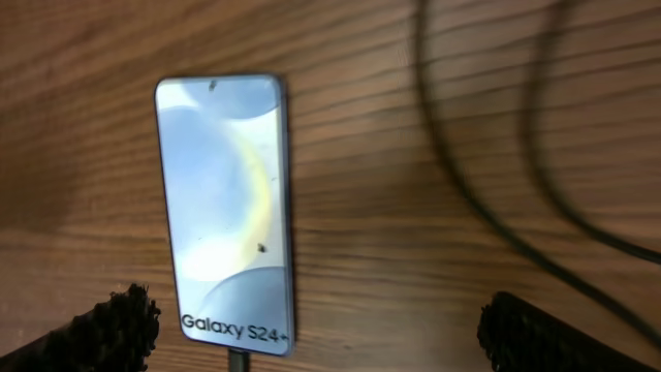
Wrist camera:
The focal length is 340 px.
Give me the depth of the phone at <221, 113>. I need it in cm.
17.4 centimeters.
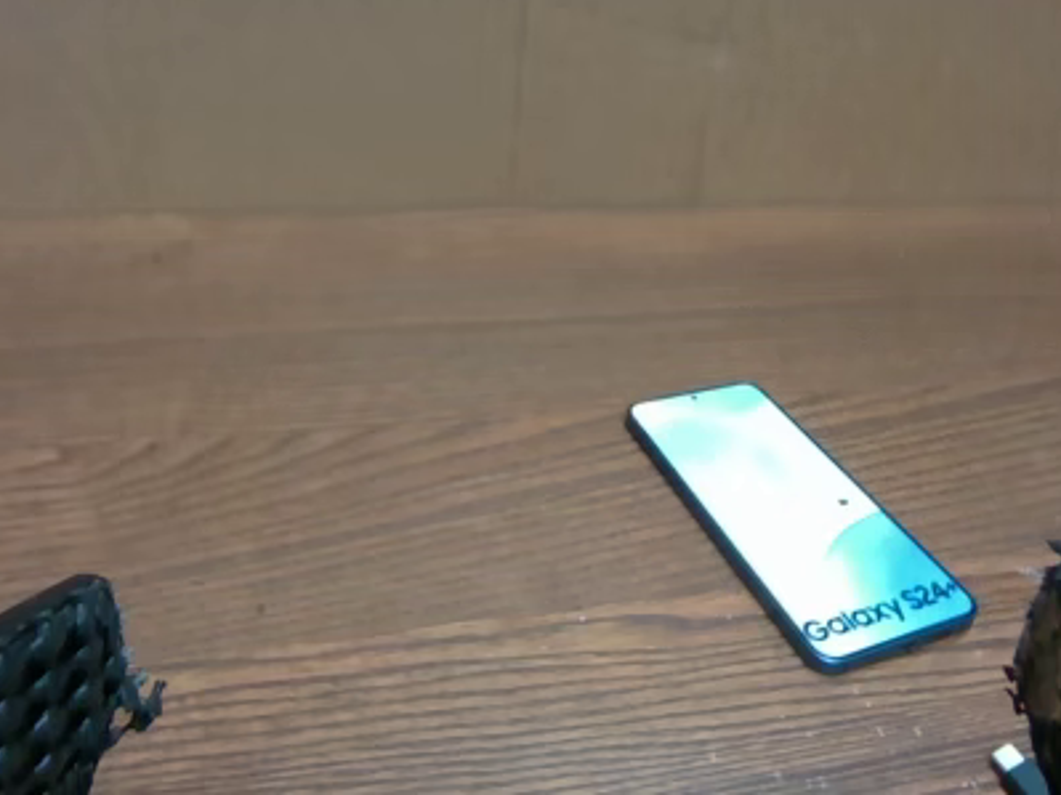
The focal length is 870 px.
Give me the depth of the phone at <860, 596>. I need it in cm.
32.2 centimeters.
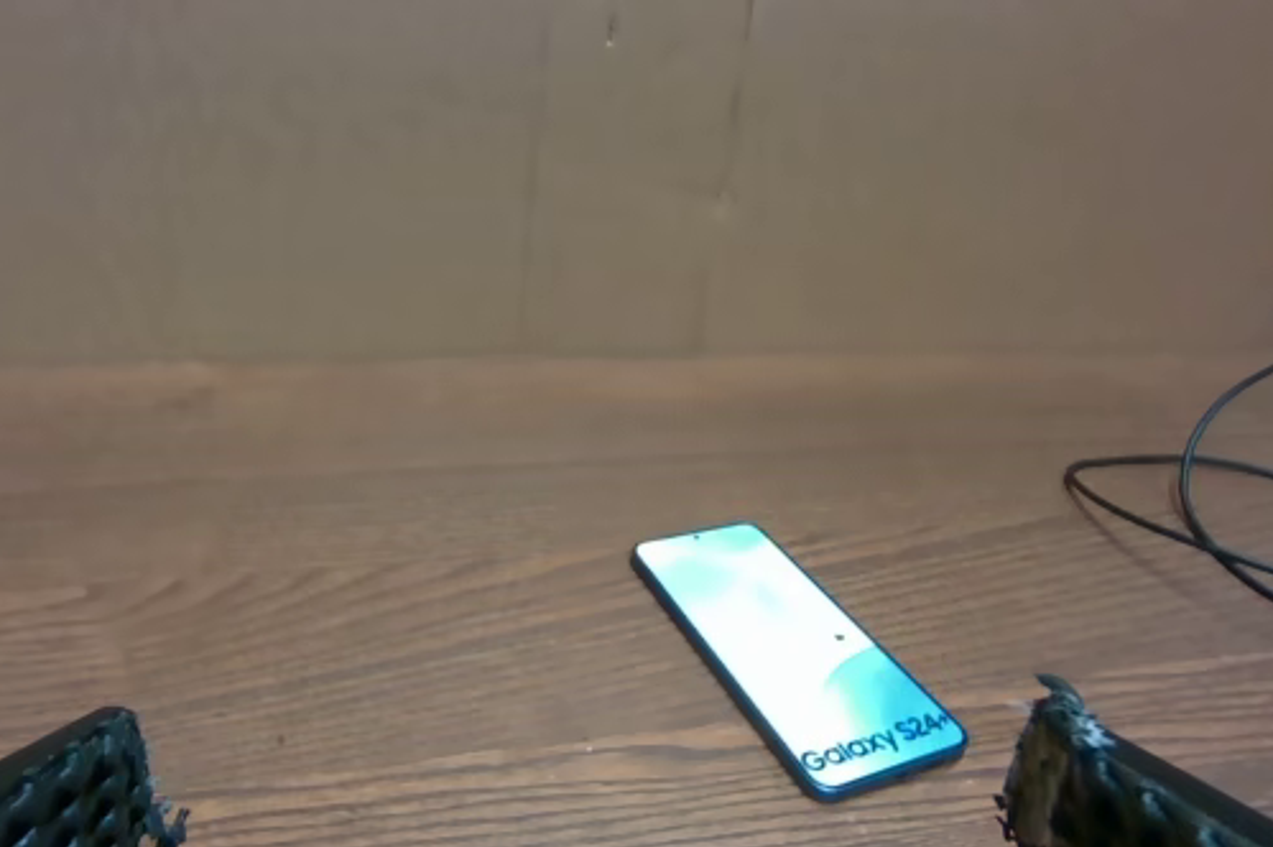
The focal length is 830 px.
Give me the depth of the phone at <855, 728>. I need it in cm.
32.2 centimeters.
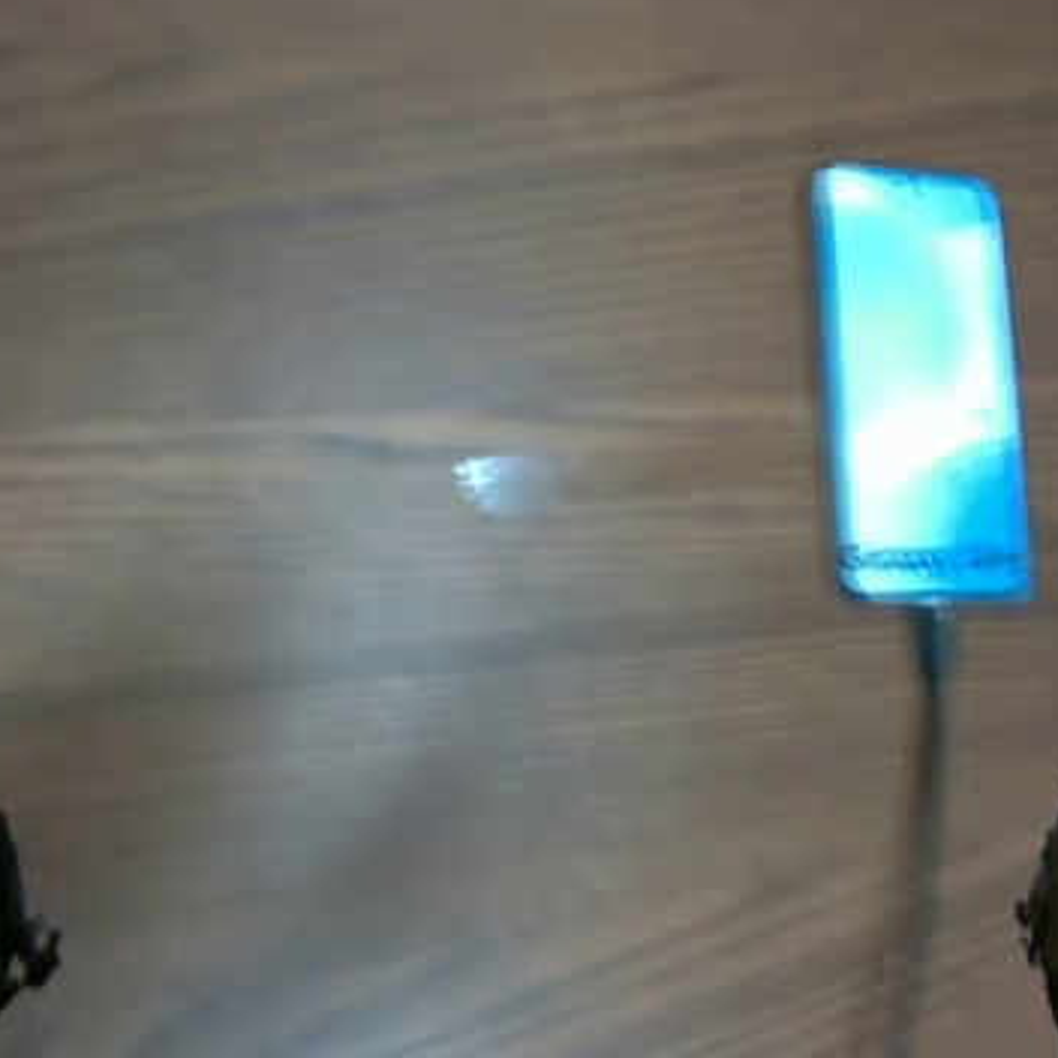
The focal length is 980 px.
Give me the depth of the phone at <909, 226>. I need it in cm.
35.6 centimeters.
